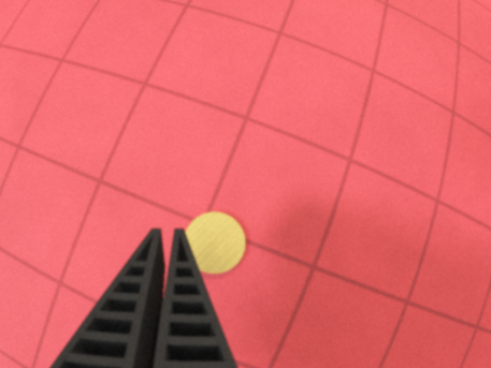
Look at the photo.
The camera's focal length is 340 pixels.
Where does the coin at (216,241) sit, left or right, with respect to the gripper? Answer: Right.
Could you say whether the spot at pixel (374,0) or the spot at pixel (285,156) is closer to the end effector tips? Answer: The spot at pixel (285,156).
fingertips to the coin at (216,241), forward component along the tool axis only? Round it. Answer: 3 cm.
